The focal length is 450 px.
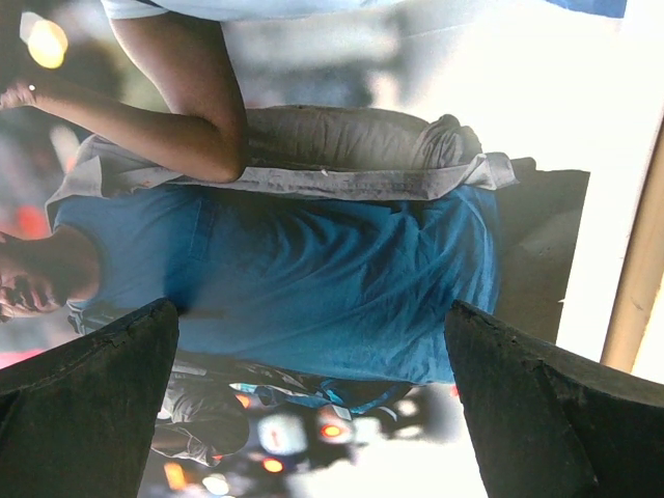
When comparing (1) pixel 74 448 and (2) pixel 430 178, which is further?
(2) pixel 430 178

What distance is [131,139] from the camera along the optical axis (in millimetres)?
119

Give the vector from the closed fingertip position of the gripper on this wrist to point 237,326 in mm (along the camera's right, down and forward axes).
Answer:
(-26, 7, 5)

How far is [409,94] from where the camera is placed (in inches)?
4.59

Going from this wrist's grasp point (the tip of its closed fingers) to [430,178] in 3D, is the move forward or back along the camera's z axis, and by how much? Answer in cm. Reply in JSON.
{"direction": "back", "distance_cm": 2.0}

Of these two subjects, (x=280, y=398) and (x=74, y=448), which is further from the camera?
(x=280, y=398)

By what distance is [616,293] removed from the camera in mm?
152

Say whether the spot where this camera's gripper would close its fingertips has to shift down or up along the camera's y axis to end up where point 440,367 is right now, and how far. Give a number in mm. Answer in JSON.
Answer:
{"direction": "down", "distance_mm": 25}

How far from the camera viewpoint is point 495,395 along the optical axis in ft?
0.36

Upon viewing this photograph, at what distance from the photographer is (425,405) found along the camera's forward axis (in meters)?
0.18

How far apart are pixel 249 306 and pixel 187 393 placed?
0.163ft

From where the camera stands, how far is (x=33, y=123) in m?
0.12

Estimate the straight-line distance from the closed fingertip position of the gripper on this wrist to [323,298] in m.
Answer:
0.005

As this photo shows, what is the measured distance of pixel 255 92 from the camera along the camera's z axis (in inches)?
4.51

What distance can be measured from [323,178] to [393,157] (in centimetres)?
2.1

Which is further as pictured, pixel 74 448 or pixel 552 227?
pixel 552 227

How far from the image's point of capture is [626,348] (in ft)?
0.51

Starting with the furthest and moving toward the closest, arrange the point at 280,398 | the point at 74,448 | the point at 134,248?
the point at 280,398 > the point at 134,248 > the point at 74,448

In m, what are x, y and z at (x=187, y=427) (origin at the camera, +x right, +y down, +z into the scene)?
(-0.059, 0.073, 0.179)

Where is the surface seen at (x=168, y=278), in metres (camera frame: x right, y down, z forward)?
(-0.053, 0.010, 0.142)

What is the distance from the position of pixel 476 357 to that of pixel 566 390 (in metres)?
0.04

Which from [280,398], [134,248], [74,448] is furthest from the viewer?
[280,398]

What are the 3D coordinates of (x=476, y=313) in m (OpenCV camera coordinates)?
(0.040, 0.018, 0.126)

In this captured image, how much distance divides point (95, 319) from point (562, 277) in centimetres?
15.6

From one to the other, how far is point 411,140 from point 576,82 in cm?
4.4

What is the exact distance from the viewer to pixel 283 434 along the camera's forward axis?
18.3 centimetres

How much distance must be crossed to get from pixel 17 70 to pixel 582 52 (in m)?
0.14
